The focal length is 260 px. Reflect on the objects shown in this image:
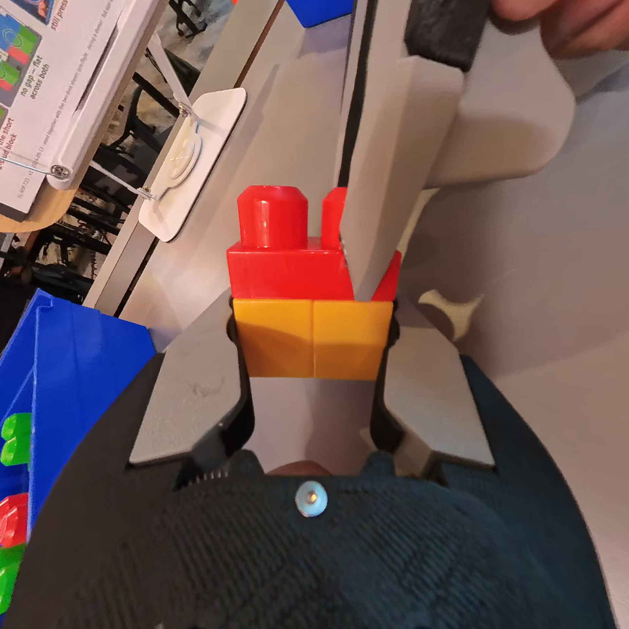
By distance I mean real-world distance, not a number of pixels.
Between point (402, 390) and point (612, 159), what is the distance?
0.15 meters

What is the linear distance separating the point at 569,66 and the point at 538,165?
0.13 metres

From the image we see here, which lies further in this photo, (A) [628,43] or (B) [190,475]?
(A) [628,43]

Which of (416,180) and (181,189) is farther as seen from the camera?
(181,189)

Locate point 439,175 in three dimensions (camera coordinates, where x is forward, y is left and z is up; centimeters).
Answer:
(7.5, -3.5, 3.9)

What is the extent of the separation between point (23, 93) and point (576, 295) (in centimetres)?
40.3

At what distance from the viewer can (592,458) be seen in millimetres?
101

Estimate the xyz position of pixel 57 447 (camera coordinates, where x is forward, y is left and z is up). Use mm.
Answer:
(156, 152, -79)

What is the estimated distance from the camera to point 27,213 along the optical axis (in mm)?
241

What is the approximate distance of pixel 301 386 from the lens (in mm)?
182

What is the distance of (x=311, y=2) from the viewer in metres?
0.26

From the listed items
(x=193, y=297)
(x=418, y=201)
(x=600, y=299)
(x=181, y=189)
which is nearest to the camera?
(x=600, y=299)

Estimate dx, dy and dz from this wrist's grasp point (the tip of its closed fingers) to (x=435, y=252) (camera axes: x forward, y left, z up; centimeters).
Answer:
(0.1, -7.1, 2.2)

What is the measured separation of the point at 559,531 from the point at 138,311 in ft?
1.38

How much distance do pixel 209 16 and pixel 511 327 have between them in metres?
4.73

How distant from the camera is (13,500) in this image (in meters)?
0.22

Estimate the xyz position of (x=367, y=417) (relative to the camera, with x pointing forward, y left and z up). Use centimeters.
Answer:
(15.2, -3.1, -5.9)

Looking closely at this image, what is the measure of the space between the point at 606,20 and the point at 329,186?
0.16 meters

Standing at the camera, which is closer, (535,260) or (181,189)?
(535,260)

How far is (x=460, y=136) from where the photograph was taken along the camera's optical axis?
71 millimetres

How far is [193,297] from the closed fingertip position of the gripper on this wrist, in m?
0.19

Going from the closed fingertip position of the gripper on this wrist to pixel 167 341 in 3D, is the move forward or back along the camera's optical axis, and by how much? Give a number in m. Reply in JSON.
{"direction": "forward", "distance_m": 0.143}

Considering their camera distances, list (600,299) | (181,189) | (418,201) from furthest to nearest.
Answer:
(181,189), (418,201), (600,299)

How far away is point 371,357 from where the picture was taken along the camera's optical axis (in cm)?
11.4

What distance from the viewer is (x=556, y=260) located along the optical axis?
0.400ft

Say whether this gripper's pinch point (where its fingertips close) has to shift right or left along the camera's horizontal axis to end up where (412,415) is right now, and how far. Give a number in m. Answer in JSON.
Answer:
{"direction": "right", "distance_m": 0.026}

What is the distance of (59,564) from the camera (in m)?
0.04
